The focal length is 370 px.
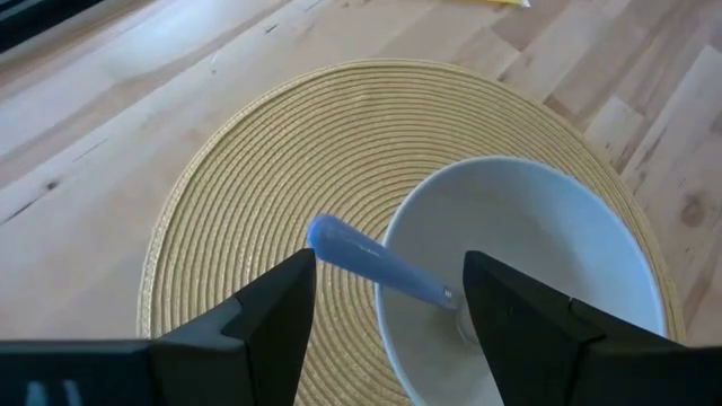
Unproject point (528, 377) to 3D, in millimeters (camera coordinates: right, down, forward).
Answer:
(34, 35, 75)

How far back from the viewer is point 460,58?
36.4cm

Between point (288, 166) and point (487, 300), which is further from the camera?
point (288, 166)

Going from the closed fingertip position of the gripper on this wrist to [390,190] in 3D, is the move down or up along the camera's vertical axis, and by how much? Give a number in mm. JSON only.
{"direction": "up", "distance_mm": 33}

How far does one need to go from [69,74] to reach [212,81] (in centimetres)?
11.1

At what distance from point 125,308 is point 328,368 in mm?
141

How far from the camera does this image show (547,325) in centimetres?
6.8

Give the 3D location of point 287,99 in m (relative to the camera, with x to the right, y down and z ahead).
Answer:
(-0.066, -0.092, 0.313)

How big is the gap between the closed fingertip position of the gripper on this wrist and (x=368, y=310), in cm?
16.3

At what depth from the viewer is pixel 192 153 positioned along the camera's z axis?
0.936 ft

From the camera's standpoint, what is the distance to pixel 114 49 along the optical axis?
309 mm

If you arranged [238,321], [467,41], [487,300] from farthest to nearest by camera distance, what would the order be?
[467,41]
[487,300]
[238,321]

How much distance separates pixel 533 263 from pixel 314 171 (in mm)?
181

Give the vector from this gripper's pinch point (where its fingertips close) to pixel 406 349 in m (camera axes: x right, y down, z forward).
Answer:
(0.014, 0.061, 0.097)

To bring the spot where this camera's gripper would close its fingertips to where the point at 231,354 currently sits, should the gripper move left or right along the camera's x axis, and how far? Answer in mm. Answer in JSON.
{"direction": "left", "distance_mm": 28}

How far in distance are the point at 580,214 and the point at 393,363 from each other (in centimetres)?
15.7

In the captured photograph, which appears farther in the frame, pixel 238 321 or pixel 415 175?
pixel 415 175

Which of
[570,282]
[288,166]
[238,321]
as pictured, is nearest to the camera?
[238,321]

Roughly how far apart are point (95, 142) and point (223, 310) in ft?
0.94

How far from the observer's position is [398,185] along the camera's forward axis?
303mm

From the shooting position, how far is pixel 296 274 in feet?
0.28

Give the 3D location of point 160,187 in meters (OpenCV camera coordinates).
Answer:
(-0.152, -0.014, 0.272)

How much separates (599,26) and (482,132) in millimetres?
231

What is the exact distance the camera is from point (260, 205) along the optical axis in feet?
0.91

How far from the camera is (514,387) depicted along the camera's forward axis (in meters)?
0.08

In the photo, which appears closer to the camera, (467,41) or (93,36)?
(93,36)

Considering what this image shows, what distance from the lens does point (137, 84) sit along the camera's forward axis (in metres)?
0.30
